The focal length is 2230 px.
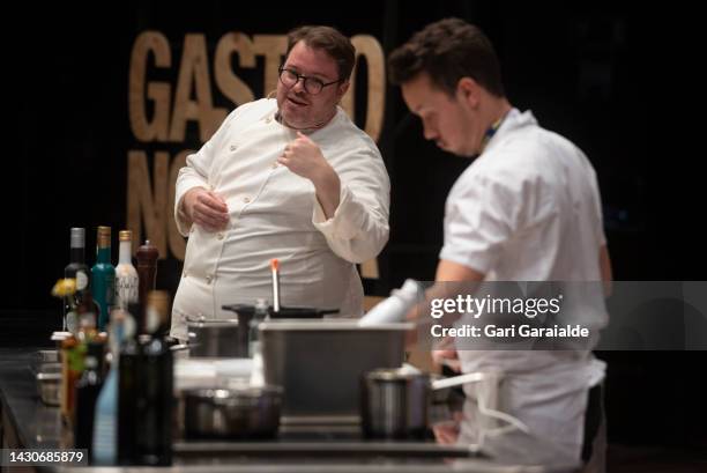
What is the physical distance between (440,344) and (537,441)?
1.06 meters

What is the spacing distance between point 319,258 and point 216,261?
0.29 m

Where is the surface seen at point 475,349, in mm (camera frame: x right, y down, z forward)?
(240, 223, 4390)

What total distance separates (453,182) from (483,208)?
7575 mm

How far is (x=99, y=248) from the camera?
6.10m

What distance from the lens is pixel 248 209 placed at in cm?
619

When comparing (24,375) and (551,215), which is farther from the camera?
(24,375)

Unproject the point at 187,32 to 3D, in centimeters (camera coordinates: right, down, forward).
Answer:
(-87, -107, 1169)

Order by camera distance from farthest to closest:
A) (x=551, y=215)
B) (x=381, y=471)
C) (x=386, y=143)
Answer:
(x=386, y=143)
(x=551, y=215)
(x=381, y=471)

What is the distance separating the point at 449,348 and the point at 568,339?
396mm

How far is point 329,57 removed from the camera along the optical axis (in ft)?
19.7

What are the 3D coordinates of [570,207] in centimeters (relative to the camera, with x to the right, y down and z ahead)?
(42, -6, 427)

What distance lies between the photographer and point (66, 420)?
4.19 metres

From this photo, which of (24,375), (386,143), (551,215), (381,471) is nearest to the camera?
(381,471)

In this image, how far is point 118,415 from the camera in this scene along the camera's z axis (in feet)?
11.3

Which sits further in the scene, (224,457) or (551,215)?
(551,215)

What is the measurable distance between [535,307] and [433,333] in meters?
0.50

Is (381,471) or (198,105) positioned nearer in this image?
(381,471)

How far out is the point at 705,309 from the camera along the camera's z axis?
39.1 ft

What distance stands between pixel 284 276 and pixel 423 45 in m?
1.93

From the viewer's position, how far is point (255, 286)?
612 cm

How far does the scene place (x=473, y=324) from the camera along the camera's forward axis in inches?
175

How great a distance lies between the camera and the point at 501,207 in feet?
13.5
